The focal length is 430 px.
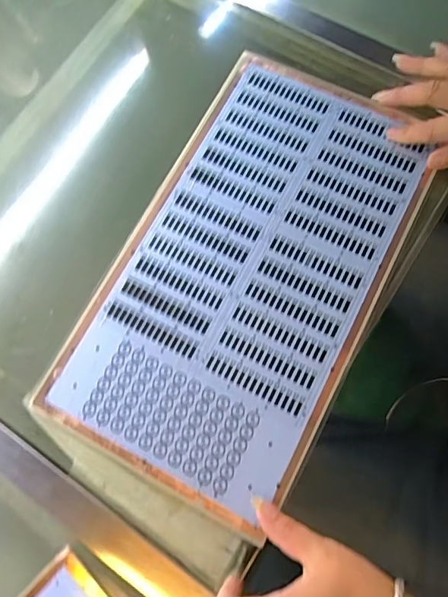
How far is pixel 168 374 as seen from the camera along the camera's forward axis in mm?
372

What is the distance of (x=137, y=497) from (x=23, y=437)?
108mm

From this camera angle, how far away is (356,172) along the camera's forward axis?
15.66 inches

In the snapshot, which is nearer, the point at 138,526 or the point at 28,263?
the point at 138,526

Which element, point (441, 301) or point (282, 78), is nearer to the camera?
point (282, 78)

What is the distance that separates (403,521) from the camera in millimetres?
440

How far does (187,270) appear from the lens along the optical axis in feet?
1.284

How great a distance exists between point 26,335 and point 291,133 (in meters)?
0.308

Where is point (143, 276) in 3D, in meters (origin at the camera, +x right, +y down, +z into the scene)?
(-0.072, -0.020, 0.393)

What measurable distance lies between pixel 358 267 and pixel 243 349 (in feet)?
0.411

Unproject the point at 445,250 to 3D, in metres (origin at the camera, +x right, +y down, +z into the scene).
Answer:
(0.274, -0.060, 0.516)

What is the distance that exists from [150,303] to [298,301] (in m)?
0.130

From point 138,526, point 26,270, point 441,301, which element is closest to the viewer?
point 138,526

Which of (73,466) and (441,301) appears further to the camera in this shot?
(441,301)

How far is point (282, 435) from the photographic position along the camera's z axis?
1.151ft

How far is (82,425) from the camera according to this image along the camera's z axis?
36.9 centimetres

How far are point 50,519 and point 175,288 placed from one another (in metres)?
0.207

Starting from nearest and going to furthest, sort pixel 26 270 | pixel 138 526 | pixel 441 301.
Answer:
pixel 138 526 → pixel 26 270 → pixel 441 301

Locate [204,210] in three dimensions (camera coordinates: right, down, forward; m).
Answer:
(-0.018, -0.083, 0.404)

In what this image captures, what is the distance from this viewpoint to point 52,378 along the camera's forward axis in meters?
0.381

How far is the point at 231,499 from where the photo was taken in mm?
344

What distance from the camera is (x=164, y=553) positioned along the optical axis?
344 mm

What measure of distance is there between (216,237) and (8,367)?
0.699ft
